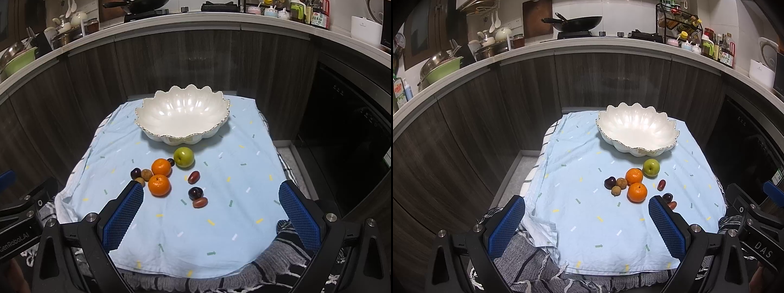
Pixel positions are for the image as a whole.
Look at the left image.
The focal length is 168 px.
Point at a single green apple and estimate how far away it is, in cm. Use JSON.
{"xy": [183, 157], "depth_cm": 37.1}
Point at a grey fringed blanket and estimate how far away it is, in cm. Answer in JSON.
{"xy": [263, 272], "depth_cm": 16.5}
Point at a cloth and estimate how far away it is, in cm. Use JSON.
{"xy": [181, 228], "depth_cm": 27.0}
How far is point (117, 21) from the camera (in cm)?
94.1
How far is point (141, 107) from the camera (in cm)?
49.6
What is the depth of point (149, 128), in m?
0.482
